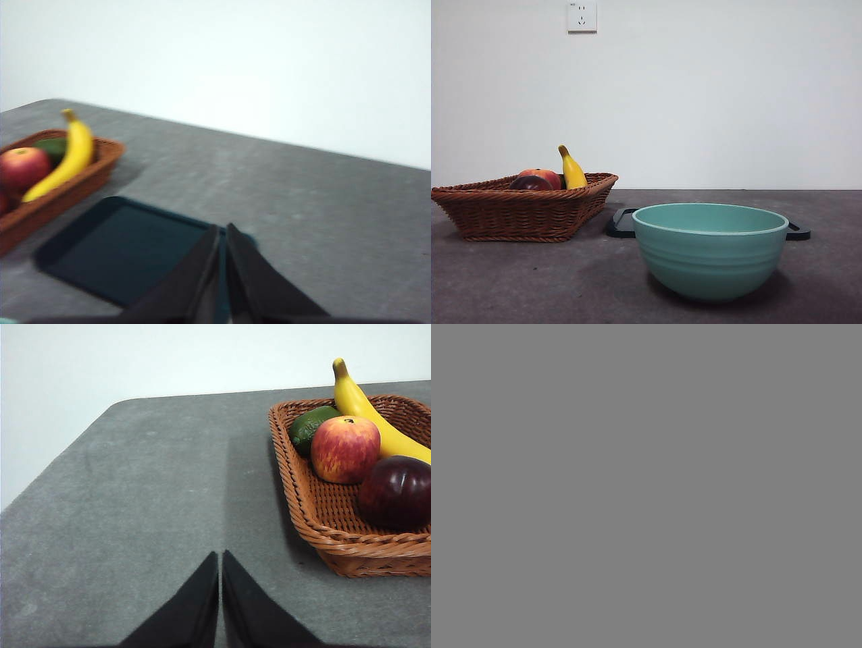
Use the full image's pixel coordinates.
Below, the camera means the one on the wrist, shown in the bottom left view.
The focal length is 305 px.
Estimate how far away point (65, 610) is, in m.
0.242
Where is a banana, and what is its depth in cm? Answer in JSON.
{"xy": [368, 412], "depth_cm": 36.7}
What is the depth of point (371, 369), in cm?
66.9
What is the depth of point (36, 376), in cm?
69.7
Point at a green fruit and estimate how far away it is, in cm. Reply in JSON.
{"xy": [311, 425], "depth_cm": 36.8}
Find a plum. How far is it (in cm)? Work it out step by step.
Pixel: (397, 492)
Opposite edges: (393, 455), (393, 530)
Apparent size = 530 − 455 = 75 px
Physical size ≈ 6.4 cm
Distance = focal length × physical size / apparent size = 305 × 6.4 / 75 = 26.0 cm
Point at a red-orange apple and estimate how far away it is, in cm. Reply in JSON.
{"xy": [344, 448], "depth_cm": 30.8}
